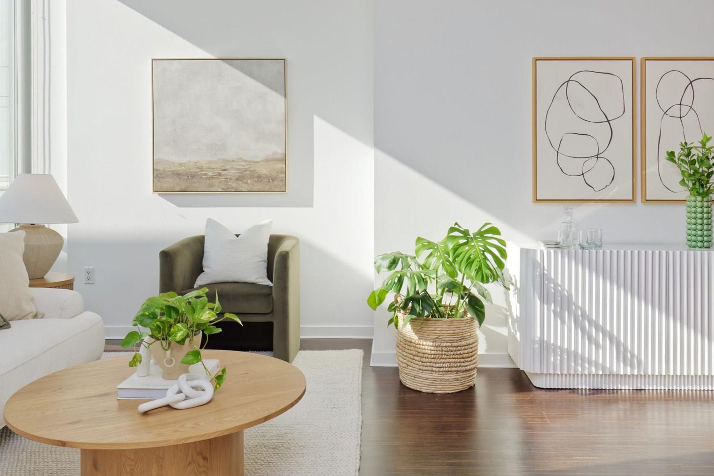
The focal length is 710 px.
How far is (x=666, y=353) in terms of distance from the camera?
3936mm

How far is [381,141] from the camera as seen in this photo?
4.31 m

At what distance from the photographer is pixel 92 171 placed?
5.09m

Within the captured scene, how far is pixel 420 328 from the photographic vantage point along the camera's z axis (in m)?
3.94

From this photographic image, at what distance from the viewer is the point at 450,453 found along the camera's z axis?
3.13 m

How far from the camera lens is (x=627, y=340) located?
13.0ft

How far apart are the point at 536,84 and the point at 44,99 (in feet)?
11.4

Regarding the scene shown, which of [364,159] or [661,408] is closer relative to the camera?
[661,408]

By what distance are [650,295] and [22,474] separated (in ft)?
10.3

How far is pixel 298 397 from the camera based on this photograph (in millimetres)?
2664

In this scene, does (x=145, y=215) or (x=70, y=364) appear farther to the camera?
(x=145, y=215)

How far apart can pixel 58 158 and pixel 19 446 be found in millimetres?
2539

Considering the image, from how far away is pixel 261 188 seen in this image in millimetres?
5030

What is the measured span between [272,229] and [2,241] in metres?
1.86

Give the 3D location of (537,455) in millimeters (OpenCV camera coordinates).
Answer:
(763, 905, 3092)

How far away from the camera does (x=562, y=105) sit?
13.9 feet

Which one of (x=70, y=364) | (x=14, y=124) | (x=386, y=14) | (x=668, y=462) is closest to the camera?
(x=668, y=462)

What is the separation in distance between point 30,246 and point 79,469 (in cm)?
168

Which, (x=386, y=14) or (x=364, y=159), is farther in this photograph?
(x=364, y=159)

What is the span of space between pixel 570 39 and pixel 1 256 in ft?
11.1

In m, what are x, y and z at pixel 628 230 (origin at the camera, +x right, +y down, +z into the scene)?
(1.66, -0.06, 4.33)

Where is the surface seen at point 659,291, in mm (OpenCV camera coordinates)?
(1659, 282, 3910)

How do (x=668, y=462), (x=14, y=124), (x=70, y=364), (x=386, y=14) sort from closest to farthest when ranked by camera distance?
(x=668, y=462), (x=70, y=364), (x=386, y=14), (x=14, y=124)
